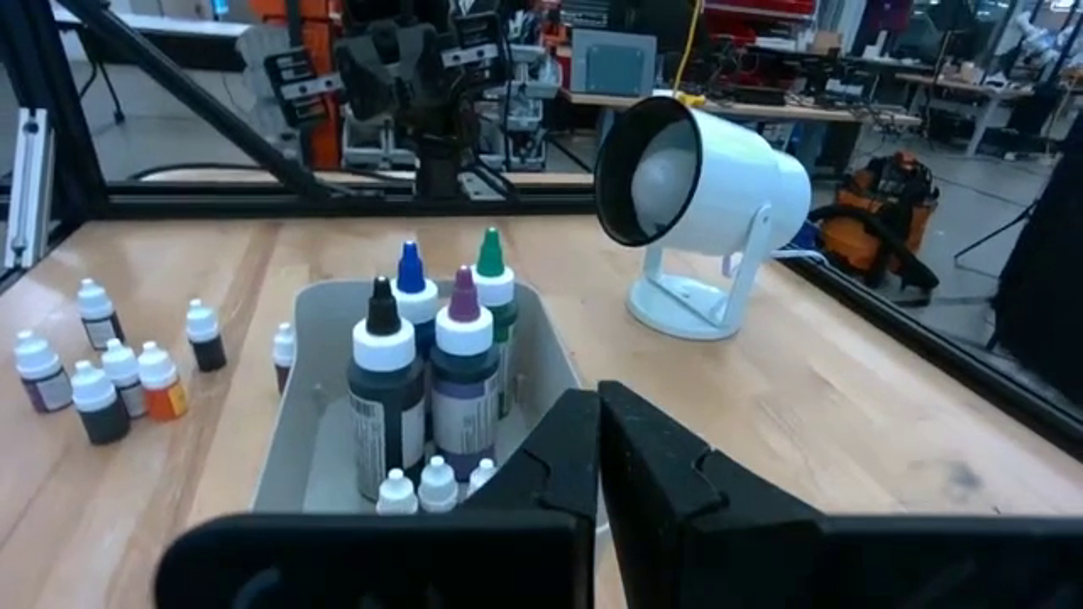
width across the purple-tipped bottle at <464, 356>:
3.1 cm
